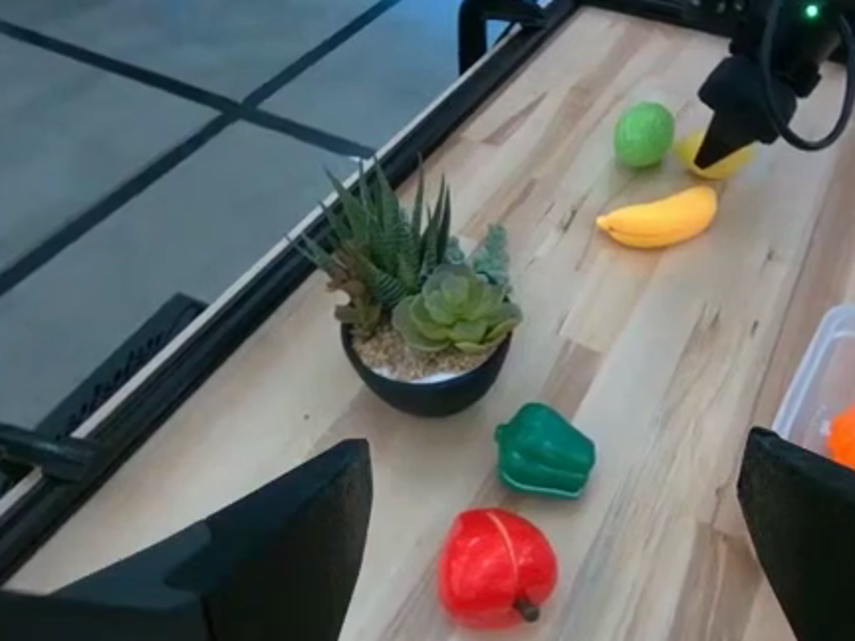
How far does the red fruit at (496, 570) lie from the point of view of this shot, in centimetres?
That's 30 cm.

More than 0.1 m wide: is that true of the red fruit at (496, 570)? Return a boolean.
False

